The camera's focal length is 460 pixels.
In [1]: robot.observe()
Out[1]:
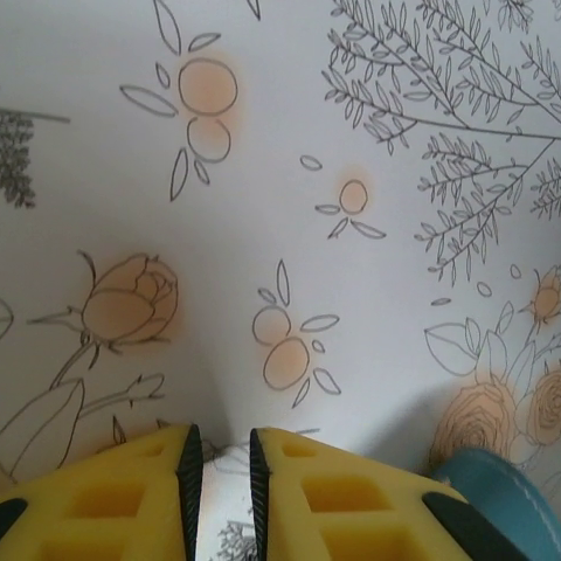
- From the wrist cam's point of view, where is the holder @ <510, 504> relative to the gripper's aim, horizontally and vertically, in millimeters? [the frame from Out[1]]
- 68 mm to the right and 23 mm down
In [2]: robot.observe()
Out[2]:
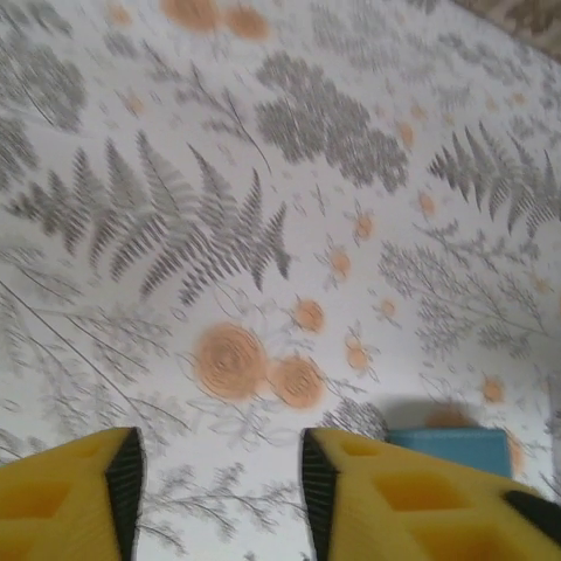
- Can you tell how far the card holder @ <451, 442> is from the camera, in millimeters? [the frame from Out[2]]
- 243 mm
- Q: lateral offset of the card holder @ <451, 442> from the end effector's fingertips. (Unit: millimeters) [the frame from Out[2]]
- 125 mm to the right
